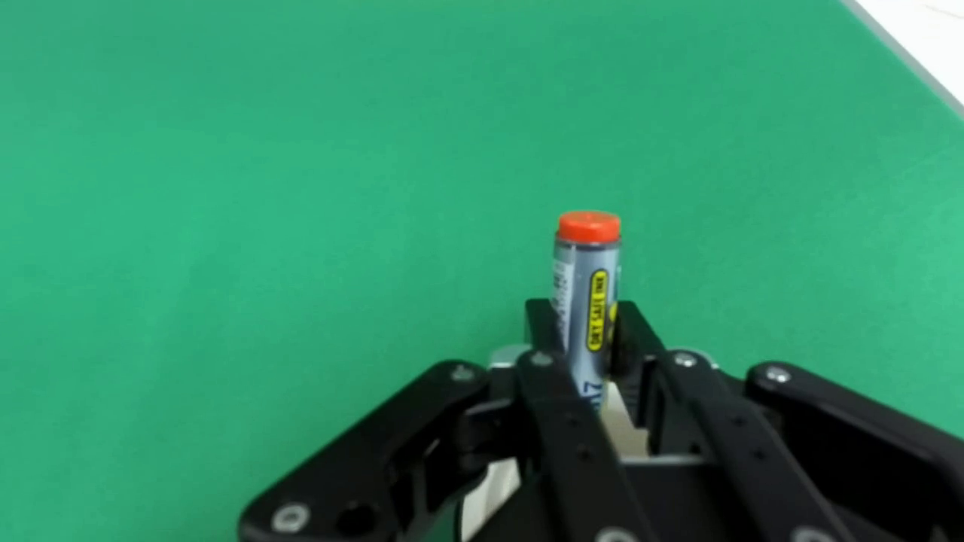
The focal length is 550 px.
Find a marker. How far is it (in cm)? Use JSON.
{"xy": [587, 235], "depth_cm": 15.0}
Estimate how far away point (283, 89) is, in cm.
34.6
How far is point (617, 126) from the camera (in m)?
0.32
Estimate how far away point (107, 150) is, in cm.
33.7
